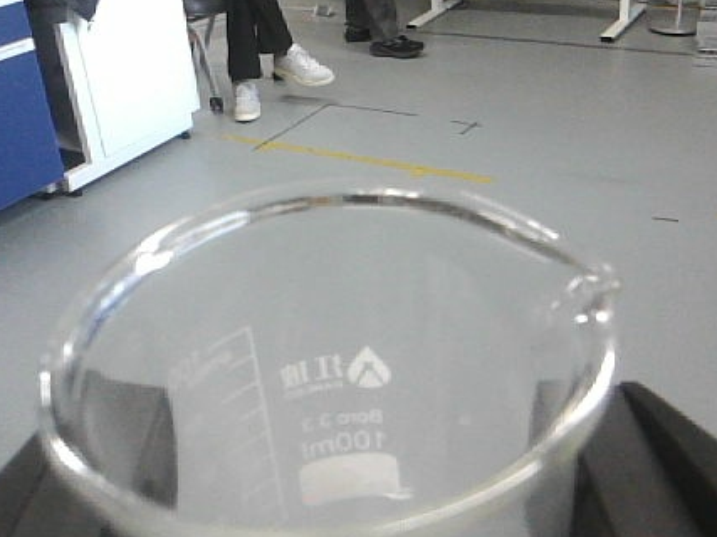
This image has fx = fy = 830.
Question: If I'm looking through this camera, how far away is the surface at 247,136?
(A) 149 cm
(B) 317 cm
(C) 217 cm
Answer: (B)

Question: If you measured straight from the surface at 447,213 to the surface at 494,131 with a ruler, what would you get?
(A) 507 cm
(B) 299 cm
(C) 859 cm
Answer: (B)

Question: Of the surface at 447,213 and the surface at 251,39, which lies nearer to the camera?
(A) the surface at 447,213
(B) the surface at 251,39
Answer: (A)

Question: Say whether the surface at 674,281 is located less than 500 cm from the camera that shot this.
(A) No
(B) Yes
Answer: (B)

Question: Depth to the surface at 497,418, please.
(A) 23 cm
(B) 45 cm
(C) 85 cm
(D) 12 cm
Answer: (D)

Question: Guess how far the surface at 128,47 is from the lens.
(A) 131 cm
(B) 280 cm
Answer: (B)

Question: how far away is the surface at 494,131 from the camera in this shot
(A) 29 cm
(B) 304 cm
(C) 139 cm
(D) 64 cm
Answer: (B)

